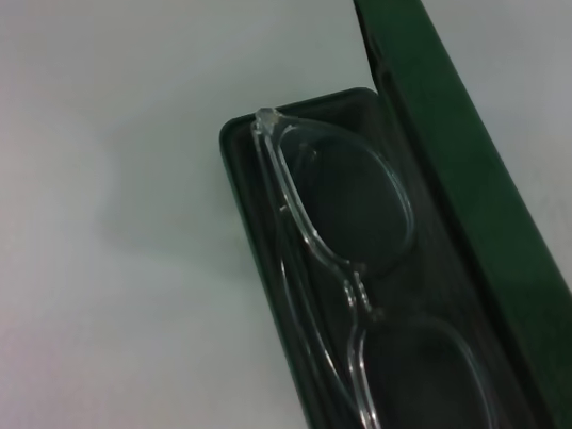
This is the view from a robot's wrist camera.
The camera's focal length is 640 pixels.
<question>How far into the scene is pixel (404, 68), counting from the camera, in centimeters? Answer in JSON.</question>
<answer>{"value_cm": 18.3}</answer>
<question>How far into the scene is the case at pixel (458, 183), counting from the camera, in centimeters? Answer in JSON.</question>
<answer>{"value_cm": 17.0}</answer>
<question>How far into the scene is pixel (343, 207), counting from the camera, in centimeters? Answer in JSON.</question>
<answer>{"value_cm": 23.8}</answer>
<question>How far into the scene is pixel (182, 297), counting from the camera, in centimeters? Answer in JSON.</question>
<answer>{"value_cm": 24.1}</answer>
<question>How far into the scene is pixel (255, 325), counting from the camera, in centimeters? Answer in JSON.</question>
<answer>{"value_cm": 23.8}</answer>
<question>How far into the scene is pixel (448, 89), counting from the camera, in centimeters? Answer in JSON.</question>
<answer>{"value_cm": 17.8}</answer>
